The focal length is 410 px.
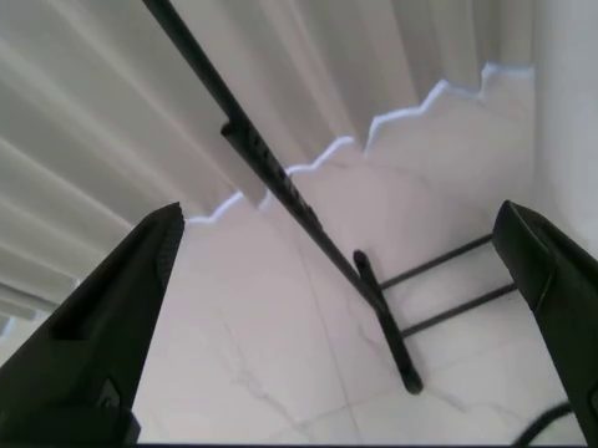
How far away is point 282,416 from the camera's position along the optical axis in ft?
3.349

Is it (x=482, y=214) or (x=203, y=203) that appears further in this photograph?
(x=203, y=203)

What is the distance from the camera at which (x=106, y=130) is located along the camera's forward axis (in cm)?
112.2

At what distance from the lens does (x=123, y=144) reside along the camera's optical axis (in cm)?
117.2

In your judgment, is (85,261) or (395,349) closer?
(395,349)

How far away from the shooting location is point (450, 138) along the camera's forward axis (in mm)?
1235

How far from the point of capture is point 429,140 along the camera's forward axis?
126.5 cm

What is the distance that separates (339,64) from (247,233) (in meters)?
0.611

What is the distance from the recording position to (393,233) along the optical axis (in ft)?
3.786

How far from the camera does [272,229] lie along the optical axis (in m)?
1.337

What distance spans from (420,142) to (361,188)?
237 mm

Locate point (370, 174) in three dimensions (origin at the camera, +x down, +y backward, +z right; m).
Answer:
(-0.157, -1.287, 0.229)

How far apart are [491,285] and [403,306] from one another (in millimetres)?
221

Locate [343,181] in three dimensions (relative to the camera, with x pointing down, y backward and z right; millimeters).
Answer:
(-140, -1319, 145)

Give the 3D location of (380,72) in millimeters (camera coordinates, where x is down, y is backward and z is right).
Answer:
(-457, -1212, 247)

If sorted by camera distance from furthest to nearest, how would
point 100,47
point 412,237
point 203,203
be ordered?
point 203,203, point 412,237, point 100,47

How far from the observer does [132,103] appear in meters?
1.076

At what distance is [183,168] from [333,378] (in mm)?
782

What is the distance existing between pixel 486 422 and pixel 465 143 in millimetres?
764

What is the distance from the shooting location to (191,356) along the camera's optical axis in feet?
4.012

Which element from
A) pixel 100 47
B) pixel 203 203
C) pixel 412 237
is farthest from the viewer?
pixel 203 203

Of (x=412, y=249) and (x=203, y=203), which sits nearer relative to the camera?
(x=412, y=249)

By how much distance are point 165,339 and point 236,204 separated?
51.1 centimetres
